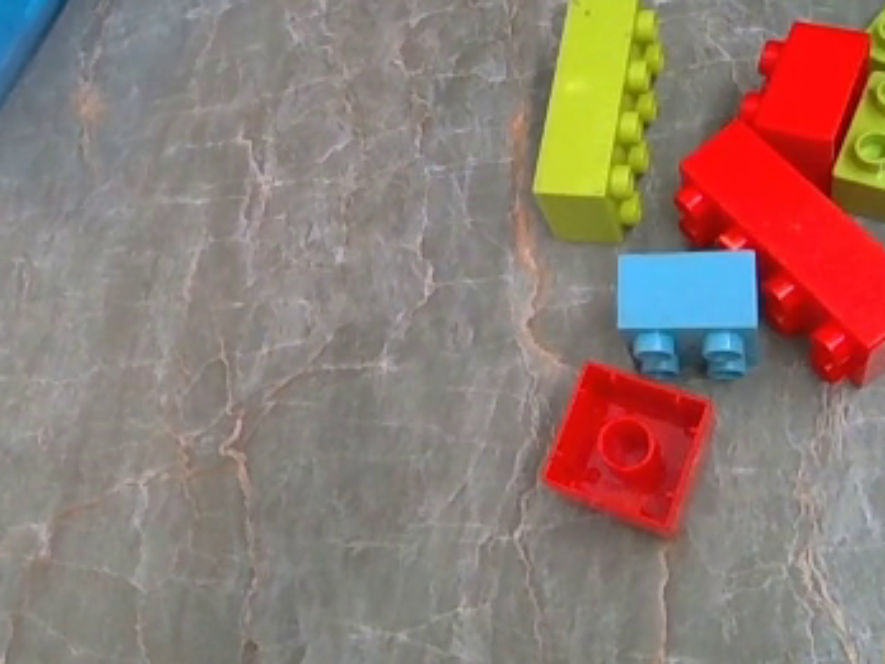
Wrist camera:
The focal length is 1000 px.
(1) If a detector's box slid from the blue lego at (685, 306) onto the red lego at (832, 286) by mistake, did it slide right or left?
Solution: Right
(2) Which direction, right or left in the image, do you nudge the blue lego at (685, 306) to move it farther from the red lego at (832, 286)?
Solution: Left
